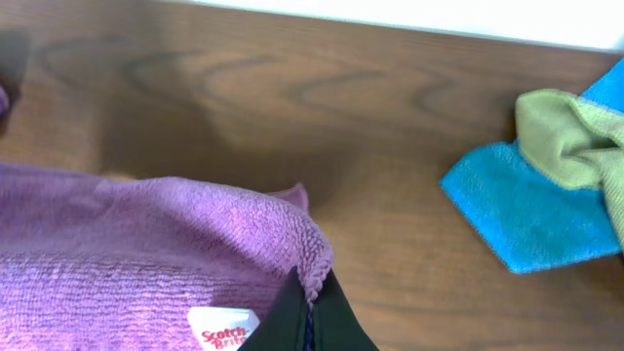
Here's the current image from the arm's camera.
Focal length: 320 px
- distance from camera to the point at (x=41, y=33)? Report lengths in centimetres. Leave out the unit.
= 38
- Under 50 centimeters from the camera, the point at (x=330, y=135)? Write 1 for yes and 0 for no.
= 1
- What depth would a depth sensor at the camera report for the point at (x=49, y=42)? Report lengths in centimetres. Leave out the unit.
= 38
